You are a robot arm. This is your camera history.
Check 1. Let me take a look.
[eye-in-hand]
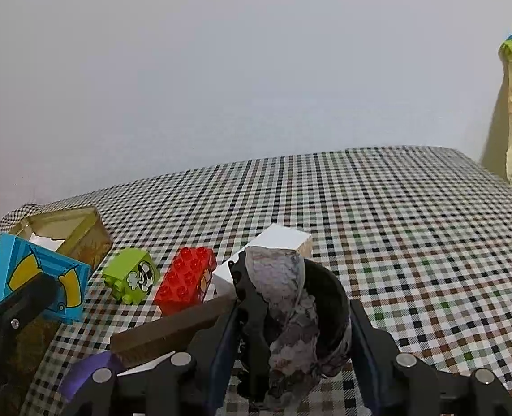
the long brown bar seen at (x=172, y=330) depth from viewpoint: 6.7in
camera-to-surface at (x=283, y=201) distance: 13.5in
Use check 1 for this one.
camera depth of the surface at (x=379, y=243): 9.7in
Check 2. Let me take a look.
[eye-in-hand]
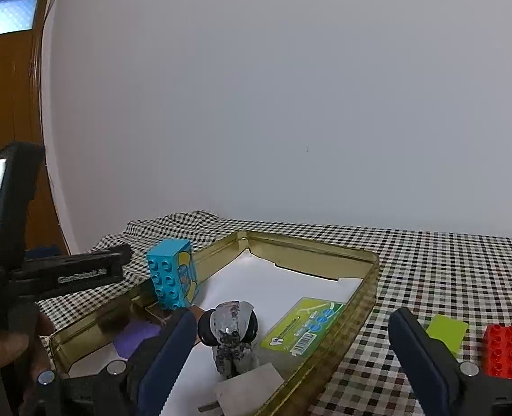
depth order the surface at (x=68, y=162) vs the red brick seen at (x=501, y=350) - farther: the surface at (x=68, y=162)
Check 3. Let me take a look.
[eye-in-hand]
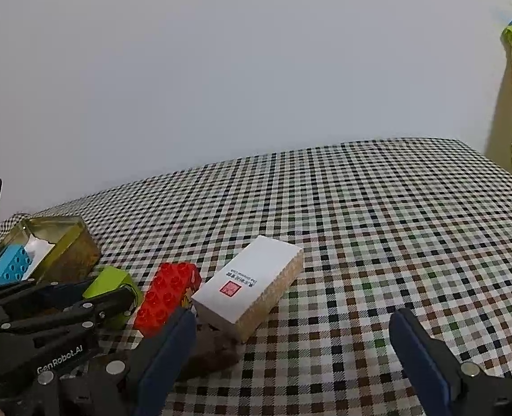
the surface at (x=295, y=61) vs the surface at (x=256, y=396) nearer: the surface at (x=256, y=396)
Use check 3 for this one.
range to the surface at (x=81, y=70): 13.1in
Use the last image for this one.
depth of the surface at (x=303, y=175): 14.1in
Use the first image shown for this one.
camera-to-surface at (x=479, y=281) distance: 6.9in
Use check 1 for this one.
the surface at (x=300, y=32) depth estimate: 13.6in
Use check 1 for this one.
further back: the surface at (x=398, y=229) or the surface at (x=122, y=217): the surface at (x=122, y=217)
